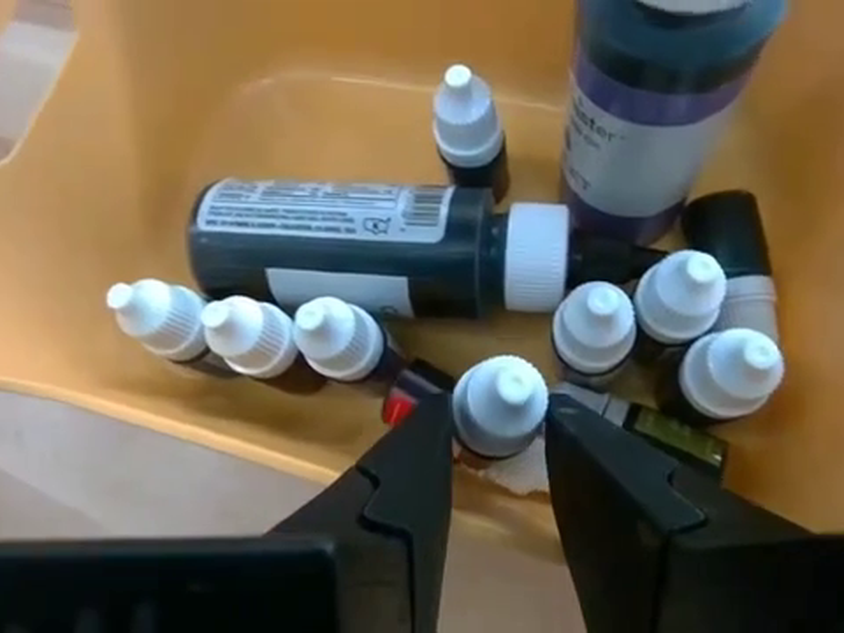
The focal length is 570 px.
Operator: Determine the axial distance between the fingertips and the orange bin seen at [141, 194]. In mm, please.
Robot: Roughly 79 millimetres.
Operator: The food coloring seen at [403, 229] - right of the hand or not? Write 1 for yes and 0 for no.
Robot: 0
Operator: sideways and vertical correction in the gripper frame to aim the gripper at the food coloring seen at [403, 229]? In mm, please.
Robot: 21 millimetres left, then 28 millimetres up.
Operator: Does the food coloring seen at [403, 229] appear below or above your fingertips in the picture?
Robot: Above.
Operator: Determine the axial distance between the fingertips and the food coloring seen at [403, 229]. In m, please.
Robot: Roughly 0.036 metres.
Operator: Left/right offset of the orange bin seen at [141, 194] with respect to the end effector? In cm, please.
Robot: 10.4 centimetres left.
